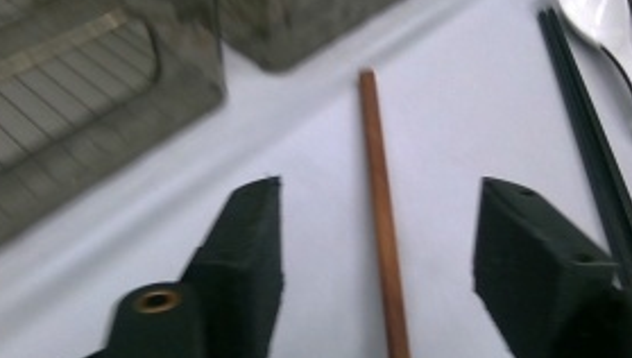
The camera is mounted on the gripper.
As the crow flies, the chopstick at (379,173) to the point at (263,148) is 51mm.
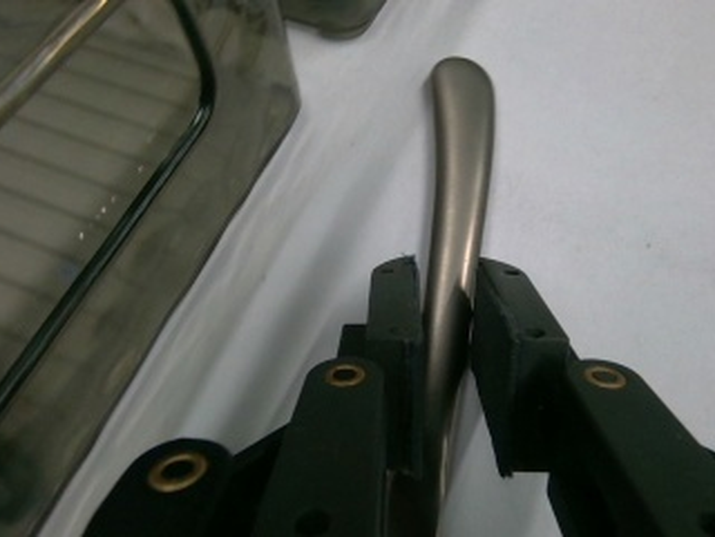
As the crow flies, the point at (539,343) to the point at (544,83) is 103mm.
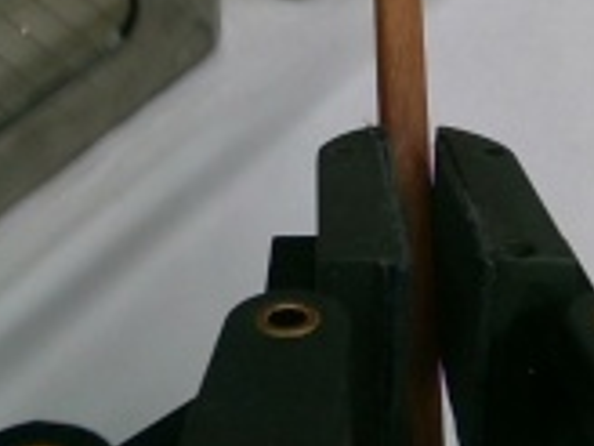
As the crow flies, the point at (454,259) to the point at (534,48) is 169mm.
